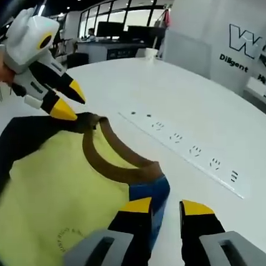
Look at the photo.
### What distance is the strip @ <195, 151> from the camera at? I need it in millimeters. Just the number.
206

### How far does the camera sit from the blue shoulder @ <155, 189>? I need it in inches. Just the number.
5.6

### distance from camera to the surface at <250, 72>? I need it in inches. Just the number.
51.3

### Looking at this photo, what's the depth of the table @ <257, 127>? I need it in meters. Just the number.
0.302

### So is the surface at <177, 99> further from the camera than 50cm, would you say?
No

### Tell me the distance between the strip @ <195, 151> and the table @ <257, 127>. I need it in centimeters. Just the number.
32.8

